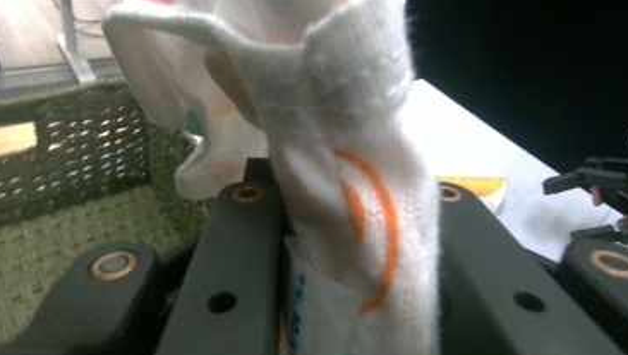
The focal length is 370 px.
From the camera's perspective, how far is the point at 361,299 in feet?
0.21

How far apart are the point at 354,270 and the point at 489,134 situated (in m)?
0.69

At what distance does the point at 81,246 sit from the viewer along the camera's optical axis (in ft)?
0.98

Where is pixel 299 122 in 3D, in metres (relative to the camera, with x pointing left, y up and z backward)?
(0.003, 0.009, -0.063)

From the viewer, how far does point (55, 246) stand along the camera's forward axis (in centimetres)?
29.3

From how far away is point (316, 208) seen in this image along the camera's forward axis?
6.6cm

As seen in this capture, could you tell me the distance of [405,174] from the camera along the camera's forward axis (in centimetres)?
6.1

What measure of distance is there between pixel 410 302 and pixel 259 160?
5.5 centimetres

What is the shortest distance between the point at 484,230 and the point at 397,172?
0.02m

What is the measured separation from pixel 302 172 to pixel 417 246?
2.3cm

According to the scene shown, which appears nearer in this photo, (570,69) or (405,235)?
(405,235)

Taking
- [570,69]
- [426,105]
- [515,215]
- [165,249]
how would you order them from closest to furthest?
[165,249] < [515,215] < [426,105] < [570,69]

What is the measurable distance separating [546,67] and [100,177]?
39.46 inches

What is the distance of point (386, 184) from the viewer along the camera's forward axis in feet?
0.20

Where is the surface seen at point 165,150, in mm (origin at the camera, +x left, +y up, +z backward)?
(125, 23, -310)

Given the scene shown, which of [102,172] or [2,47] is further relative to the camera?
[2,47]

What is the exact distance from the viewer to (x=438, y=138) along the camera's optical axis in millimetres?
608

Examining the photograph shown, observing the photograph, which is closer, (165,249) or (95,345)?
(95,345)

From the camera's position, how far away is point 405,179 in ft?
0.20

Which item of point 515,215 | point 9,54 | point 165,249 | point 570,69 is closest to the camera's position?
point 165,249

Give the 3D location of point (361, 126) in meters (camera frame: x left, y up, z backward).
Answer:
(-0.008, 0.008, -0.060)

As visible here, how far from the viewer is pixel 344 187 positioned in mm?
62
